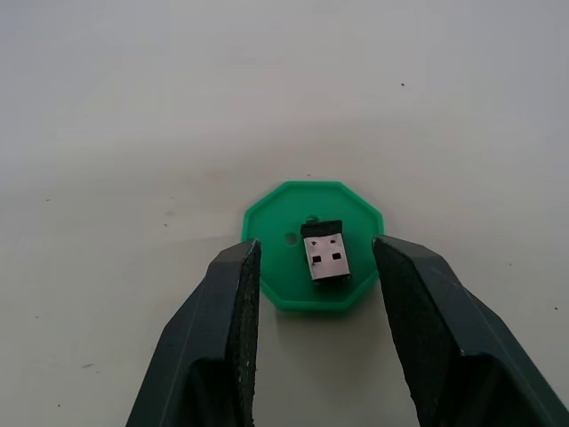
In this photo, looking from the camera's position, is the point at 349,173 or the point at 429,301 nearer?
the point at 429,301

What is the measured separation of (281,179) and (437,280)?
0.076m

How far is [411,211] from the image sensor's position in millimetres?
121

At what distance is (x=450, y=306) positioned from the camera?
6.4 cm

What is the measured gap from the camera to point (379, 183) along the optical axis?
0.422ft

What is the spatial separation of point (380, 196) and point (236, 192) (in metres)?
0.052

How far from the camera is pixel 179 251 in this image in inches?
4.71

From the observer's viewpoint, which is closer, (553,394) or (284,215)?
(553,394)

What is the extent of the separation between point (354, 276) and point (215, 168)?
0.069 metres

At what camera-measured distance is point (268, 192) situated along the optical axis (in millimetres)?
130

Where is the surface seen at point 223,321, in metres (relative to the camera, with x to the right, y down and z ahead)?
(-0.011, 0.019, 0.062)

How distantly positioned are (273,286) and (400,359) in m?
0.043

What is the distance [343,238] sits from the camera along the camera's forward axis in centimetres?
11.5

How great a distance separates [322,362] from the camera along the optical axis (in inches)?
3.64

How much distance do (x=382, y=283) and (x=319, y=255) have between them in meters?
0.022

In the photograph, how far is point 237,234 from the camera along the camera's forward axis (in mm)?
121

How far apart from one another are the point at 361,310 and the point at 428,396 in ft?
0.122

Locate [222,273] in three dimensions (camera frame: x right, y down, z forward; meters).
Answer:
(-0.013, 0.012, 0.073)

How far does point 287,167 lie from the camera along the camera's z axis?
13.7 centimetres

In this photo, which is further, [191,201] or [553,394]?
[191,201]

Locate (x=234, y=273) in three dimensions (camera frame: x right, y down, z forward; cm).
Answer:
(-1.0, 1.2, 7.3)
